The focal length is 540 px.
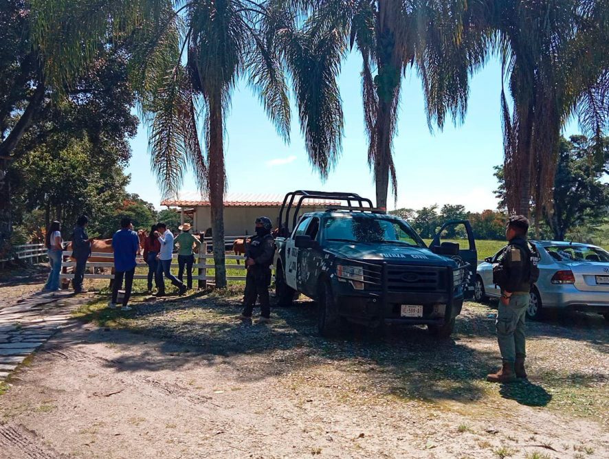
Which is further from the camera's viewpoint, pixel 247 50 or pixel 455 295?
pixel 247 50

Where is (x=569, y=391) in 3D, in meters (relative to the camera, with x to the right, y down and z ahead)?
(2.84, 1.74, 5.80)

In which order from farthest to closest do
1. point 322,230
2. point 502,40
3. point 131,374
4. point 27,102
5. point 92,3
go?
point 27,102
point 502,40
point 92,3
point 322,230
point 131,374

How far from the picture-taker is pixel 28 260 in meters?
24.8

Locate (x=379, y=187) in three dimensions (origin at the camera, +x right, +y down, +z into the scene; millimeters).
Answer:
(1886, -1052, 13680)

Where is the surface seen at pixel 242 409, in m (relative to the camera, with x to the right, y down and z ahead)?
(-0.58, 1.69, 5.09)

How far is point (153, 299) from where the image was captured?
12266mm

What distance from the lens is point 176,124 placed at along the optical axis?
12.3m

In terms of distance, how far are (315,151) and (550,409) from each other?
800cm

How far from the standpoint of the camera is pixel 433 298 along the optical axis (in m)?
7.54

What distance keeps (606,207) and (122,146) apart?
900 inches

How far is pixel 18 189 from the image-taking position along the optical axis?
83.9 ft

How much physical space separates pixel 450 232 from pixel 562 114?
3225 centimetres

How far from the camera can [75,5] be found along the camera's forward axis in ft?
36.2

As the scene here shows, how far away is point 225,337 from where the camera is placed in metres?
8.23

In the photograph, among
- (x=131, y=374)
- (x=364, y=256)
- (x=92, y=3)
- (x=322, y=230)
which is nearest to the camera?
(x=131, y=374)

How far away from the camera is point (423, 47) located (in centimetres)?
1225

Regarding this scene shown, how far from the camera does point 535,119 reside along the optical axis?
539 inches

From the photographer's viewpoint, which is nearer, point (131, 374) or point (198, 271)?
point (131, 374)

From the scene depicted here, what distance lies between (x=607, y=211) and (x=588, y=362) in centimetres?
2313

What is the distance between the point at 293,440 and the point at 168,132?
30.0 ft

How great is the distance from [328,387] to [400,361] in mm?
1502

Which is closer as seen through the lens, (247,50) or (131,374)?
(131,374)
